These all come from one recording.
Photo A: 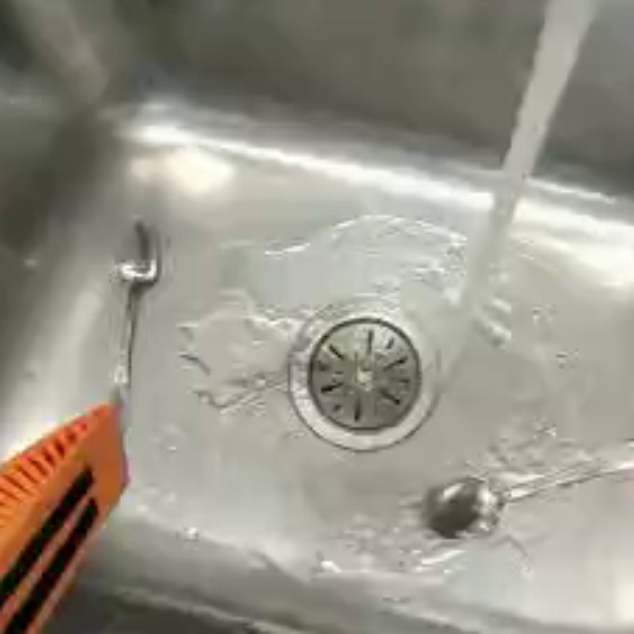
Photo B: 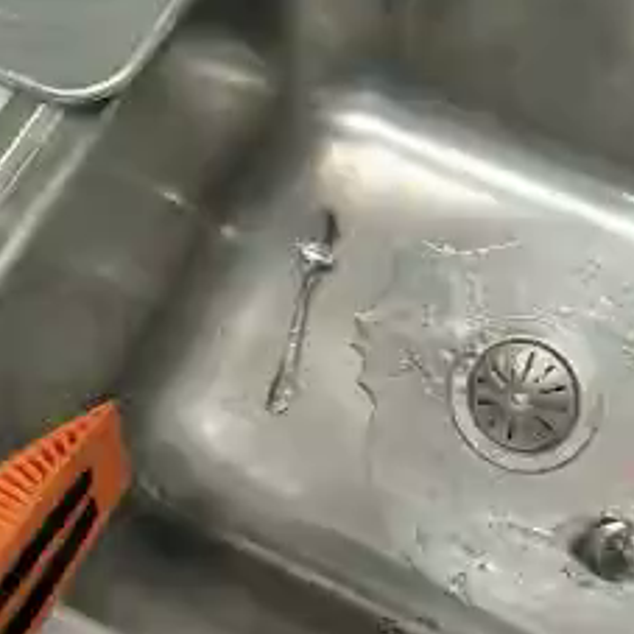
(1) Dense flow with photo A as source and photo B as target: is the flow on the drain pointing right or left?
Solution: Right
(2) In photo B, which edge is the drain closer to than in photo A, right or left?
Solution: Right
